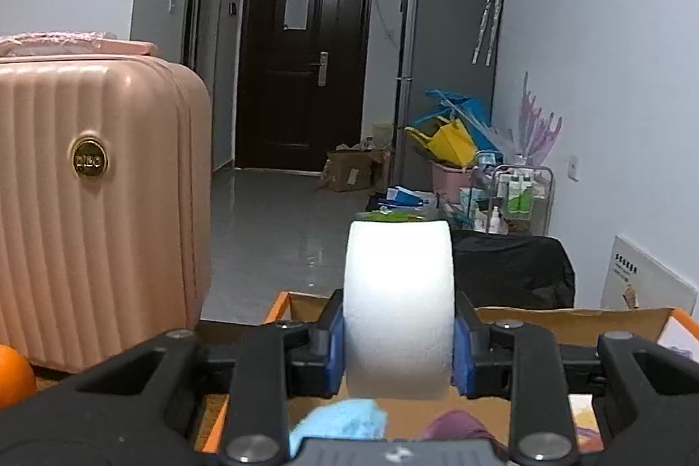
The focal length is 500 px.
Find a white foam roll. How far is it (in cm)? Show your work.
Position in the image: (397, 267)
Endpoints: (398, 223), (398, 397)
Span in pixels = 397 - 223 = 174 px
Physical span ≈ 5.0 cm
Distance from the camera = focal length * physical span / span in pixels = 500 * 5.0 / 174 = 14.4 cm
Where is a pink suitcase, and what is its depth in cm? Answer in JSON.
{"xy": [43, 188], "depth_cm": 26.1}
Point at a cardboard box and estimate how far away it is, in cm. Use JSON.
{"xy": [576, 328], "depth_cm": 37.0}
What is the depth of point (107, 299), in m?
0.28
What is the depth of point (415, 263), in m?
0.13
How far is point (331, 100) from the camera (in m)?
4.58
